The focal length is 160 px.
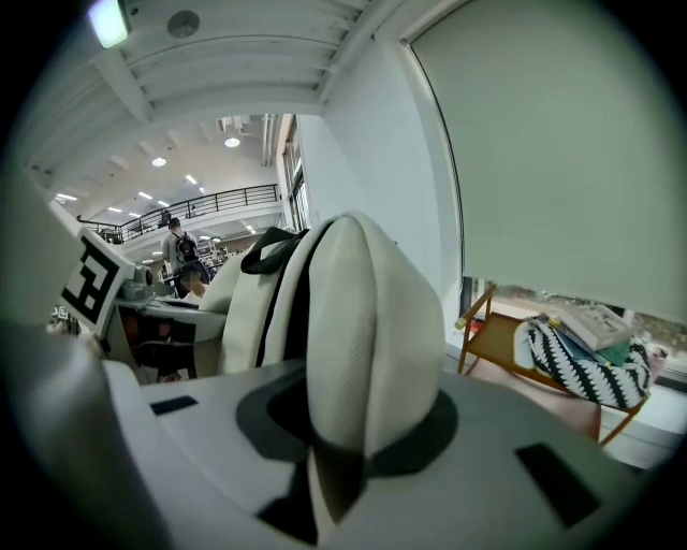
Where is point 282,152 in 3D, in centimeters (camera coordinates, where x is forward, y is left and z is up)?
(484.3, 231.8, 447.9)

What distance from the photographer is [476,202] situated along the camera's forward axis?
2.351 feet

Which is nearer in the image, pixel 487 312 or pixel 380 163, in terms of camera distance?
pixel 487 312

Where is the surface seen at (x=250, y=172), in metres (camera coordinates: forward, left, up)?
(5.079, 3.684, 3.942)

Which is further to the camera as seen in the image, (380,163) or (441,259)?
(380,163)

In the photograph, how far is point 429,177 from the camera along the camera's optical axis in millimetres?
719

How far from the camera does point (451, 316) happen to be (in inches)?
37.21

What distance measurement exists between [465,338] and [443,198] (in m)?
0.70

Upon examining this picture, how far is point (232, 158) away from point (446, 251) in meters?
7.54

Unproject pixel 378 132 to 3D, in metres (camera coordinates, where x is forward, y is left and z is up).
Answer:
(0.922, -0.227, 1.012)

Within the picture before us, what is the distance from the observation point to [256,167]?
16.772 feet

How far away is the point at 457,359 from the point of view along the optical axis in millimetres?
837

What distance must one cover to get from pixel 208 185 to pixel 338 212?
6338 millimetres

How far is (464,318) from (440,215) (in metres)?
0.56

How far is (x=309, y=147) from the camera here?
211.0 centimetres

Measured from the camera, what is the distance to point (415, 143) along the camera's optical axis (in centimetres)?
71.0

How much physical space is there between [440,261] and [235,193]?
7.46 metres

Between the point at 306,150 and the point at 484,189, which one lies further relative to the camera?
the point at 306,150

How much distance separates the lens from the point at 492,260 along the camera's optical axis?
72.1cm

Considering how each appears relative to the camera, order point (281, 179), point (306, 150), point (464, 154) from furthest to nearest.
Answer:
point (281, 179) → point (306, 150) → point (464, 154)

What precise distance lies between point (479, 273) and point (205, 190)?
778.9cm

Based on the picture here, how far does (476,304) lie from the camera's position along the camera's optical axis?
0.49m

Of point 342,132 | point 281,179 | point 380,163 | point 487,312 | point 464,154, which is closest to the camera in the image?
point 487,312
